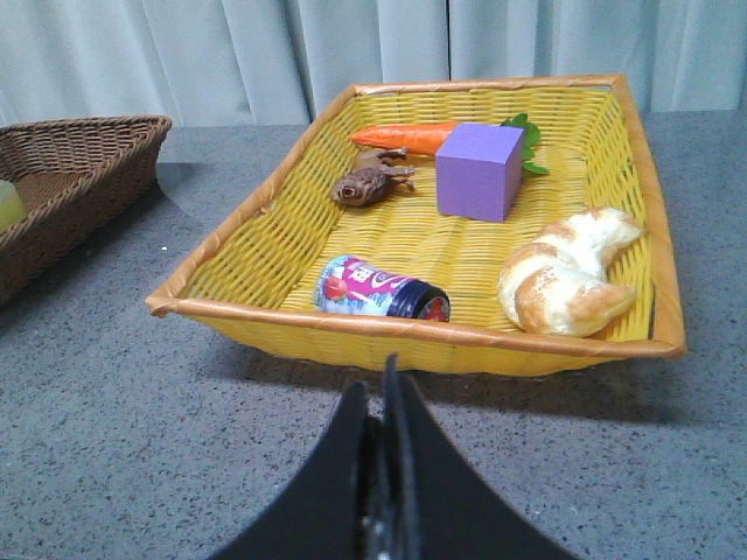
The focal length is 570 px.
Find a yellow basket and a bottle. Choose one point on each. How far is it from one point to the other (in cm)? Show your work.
Yellow basket: pixel (409, 333), depth ~ 29.6 cm
Bottle: pixel (379, 291), depth ~ 34.7 cm
Difference in the image plane ~ 2.4 cm
Depth difference = 34.7 - 29.6 = 5.1 cm
Total distance = sqrt(difference in the image plane**2 + depth difference**2) = sqrt(2.4**2 + 5.1**2) = 5.6 cm
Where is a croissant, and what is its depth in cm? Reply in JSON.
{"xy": [566, 274], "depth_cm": 32.8}
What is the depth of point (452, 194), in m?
0.494
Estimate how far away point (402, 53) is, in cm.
71.7
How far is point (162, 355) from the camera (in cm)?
40.3
